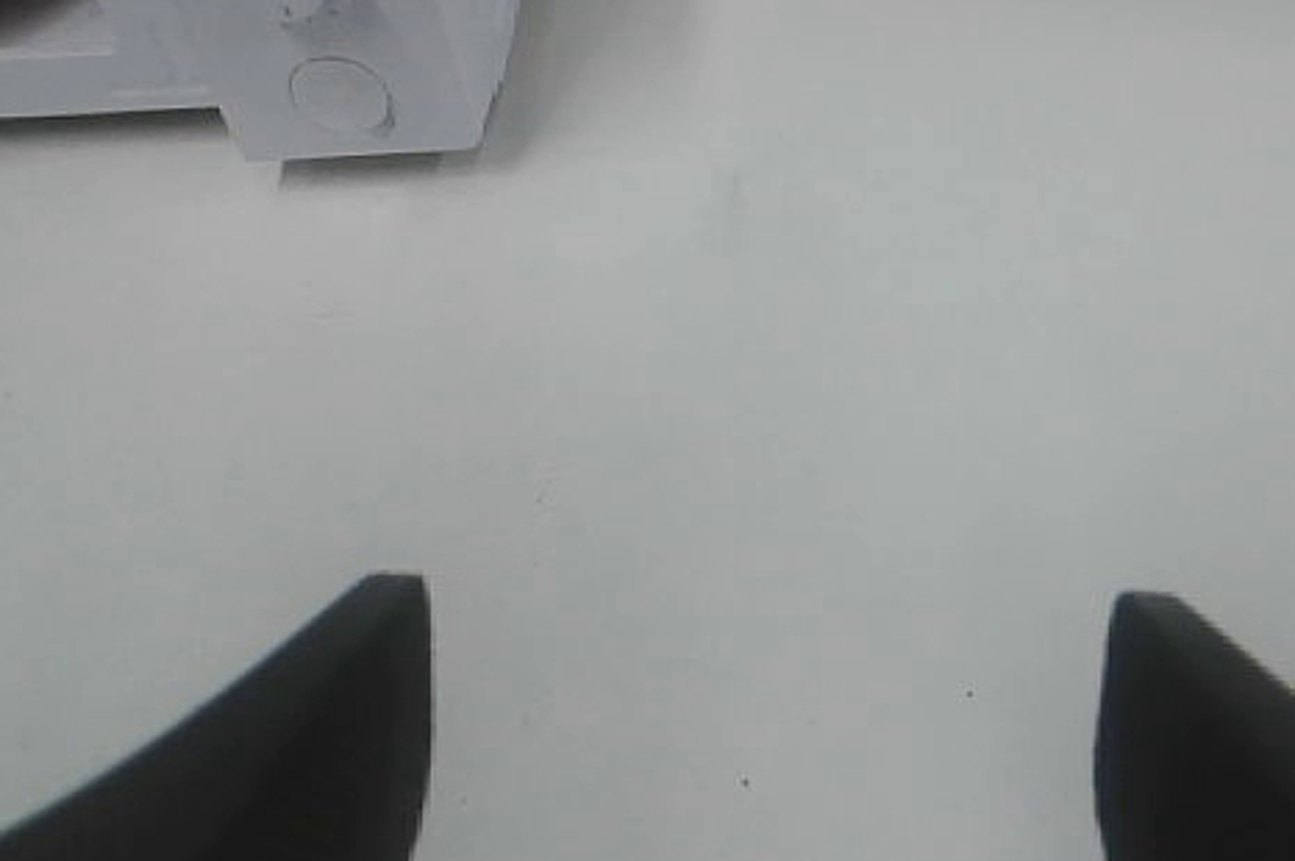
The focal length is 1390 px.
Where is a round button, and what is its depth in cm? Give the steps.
Position in the image: (337, 93)
Endpoints: (293, 95), (390, 95)
Span in pixels = 390 - 293 = 97 px
Actual span ≈ 3.5 cm
Distance from the camera = focal length * actual span / span in pixels = 1390 * 3.5 / 97 = 50.2 cm
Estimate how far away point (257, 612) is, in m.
0.420
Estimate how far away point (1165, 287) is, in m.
0.480
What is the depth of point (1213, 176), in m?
0.515
